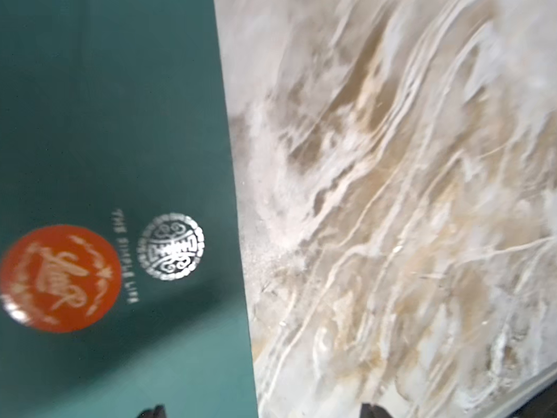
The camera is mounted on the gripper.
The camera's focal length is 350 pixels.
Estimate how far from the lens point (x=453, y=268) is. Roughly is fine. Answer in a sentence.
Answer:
From the viewpoint of this photo, point (x=453, y=268) is 7 inches away.
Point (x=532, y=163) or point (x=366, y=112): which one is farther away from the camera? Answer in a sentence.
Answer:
Out of point (x=532, y=163) and point (x=366, y=112), the one further from the camera is point (x=532, y=163).
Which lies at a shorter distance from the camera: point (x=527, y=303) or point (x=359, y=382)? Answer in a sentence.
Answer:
Depth-wise, of point (x=527, y=303) and point (x=359, y=382), the nearer is point (x=359, y=382).
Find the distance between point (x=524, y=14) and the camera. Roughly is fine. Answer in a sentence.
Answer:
The camera sees point (x=524, y=14) at a depth of 6 inches.
